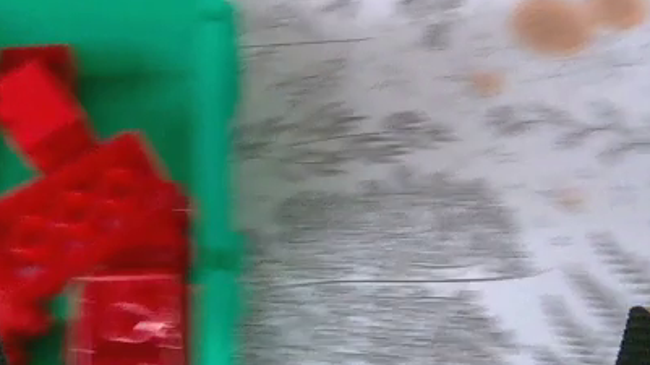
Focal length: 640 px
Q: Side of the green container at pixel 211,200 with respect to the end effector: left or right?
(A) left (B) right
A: (A)
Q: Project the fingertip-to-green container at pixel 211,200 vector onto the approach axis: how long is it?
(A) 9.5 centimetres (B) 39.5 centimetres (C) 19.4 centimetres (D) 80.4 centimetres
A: (A)
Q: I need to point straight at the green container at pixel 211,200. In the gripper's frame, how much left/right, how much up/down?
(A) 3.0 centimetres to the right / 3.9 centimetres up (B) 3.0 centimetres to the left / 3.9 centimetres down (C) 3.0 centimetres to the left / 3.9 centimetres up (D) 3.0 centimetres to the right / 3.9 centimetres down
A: (B)
